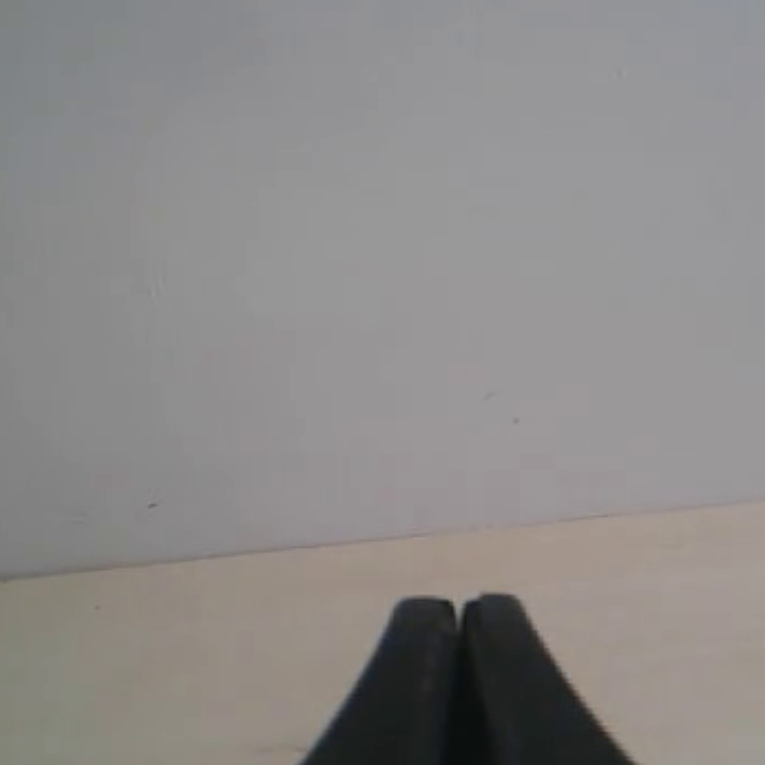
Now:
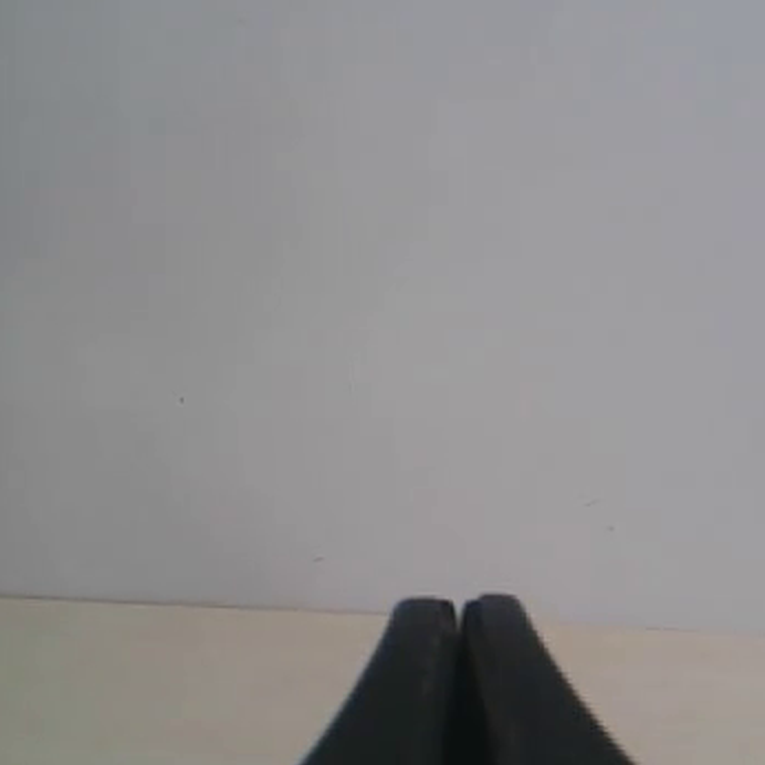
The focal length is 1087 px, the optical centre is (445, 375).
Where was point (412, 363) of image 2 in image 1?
[227, 264]
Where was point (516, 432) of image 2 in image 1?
[379, 330]
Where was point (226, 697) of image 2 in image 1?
[59, 724]
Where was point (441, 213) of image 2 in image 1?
[230, 57]
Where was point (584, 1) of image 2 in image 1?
out of view
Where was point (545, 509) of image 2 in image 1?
[427, 414]
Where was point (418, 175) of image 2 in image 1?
[187, 5]
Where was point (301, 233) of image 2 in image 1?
[32, 107]
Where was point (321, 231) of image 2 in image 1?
[61, 101]
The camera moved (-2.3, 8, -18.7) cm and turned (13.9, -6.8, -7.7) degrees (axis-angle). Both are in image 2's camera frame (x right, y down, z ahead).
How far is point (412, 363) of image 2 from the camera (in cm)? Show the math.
Match in image 1: (227, 264)
Lens distortion: small
Without the rotation = (227, 264) rotated by (-13.9, 6.8, 7.7) degrees = (357, 509)
Shift in y = 509 - 363 = 146 px
Pixels from centre = 509 - 375 = 134 px
Depth = (focal length × move down - pixels from centre × move ahead) / shift = (1087 × 8 - 134 × (-18.7)) / 146 = (8696 - (-2505.8)) / 146 = 11201.8 / 146 = 76.7 cm
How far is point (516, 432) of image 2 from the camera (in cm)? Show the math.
Match in image 1: (379, 330)
Lens distortion: small
Without the rotation = (379, 330) rotated by (-13.9, 6.8, 7.7) degrees = (497, 596)
Shift in y = 596 - 432 = 164 px
Pixels from centre = 596 - 375 = 221 px
Depth = (focal length × move down - pixels from centre × move ahead) / shift = (1087 × 8 - 221 × (-18.7)) / 164 = (8696 - (-4132.7)) / 164 = 12828.7 / 164 = 78.2 cm
